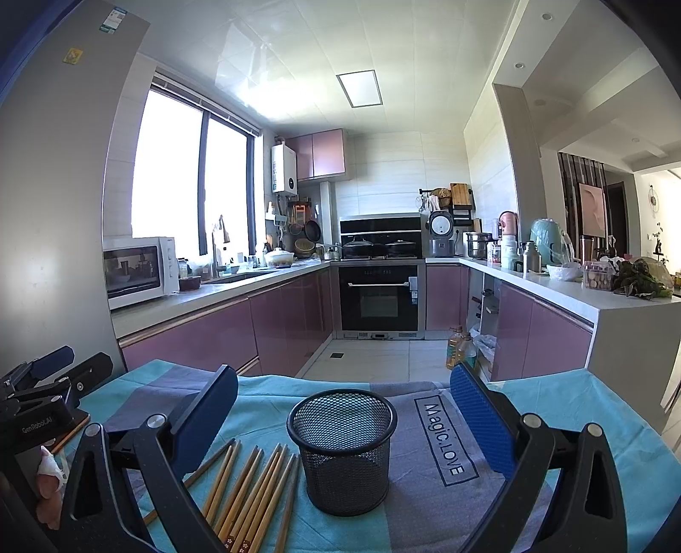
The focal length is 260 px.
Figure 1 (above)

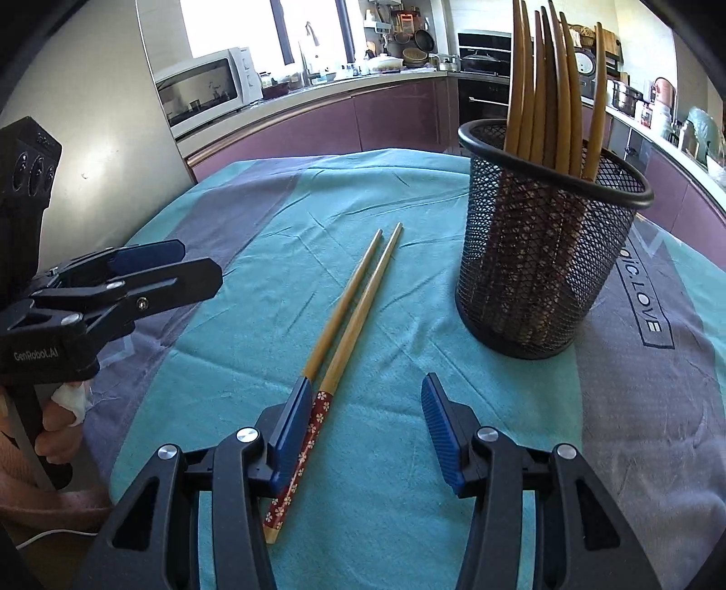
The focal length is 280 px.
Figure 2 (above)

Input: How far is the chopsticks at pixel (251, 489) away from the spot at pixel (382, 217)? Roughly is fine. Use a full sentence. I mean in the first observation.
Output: Taking depth into account, the chopsticks at pixel (251, 489) and the spot at pixel (382, 217) are 281 centimetres apart.
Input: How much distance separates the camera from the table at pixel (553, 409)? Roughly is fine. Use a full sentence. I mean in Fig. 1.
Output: The distance from the camera to the table at pixel (553, 409) is 25 centimetres.
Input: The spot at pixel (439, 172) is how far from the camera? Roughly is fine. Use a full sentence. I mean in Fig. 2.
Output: The distance between the lens and the spot at pixel (439, 172) is 25 centimetres.
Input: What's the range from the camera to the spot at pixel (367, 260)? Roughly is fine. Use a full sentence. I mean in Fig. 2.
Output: The scene depth at the spot at pixel (367, 260) is 18 centimetres.
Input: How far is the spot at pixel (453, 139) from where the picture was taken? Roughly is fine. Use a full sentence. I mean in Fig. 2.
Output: The camera is separated from the spot at pixel (453, 139) by 196 centimetres.
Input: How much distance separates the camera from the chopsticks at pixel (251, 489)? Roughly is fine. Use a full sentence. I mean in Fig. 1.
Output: The chopsticks at pixel (251, 489) lie at roughly 20 centimetres from the camera.
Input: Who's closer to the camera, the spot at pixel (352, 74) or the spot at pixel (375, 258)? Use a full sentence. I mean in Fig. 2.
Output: Of the spot at pixel (352, 74) and the spot at pixel (375, 258), the one in front from the camera's view is the spot at pixel (375, 258).
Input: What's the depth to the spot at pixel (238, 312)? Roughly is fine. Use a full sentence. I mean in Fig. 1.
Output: The range from the camera to the spot at pixel (238, 312) is 111 centimetres.
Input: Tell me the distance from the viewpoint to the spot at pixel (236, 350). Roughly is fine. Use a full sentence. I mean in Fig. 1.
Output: The distance between the lens and the spot at pixel (236, 350) is 109 centimetres.
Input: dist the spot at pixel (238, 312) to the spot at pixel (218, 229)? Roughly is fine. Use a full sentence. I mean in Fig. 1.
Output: The distance of the spot at pixel (238, 312) from the spot at pixel (218, 229) is about 72 centimetres.
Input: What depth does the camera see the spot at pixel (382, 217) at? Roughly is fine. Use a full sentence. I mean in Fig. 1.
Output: Seen from the camera, the spot at pixel (382, 217) lies at a depth of 275 centimetres.
